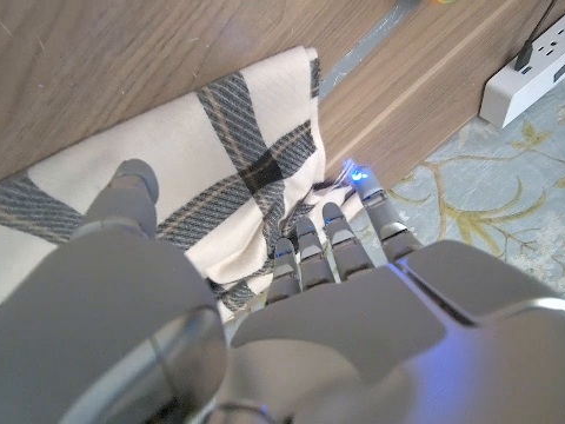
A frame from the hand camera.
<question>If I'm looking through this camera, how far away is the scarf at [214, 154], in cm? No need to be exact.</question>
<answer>24</answer>
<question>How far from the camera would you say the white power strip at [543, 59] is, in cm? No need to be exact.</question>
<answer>36</answer>
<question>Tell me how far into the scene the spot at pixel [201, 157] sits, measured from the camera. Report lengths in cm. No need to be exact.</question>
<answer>24</answer>
